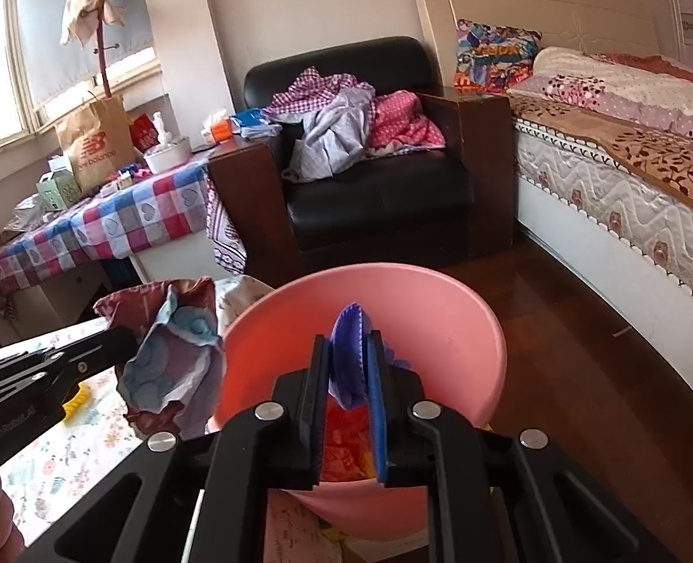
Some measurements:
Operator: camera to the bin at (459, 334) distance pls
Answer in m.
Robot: About 0.301m
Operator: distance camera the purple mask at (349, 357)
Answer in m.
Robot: About 0.118m
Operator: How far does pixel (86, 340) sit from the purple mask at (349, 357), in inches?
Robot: About 5.2in
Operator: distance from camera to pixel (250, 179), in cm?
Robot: About 92.1cm
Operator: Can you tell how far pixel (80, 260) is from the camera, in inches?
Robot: About 39.6in
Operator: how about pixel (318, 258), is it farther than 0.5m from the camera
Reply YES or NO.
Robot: YES
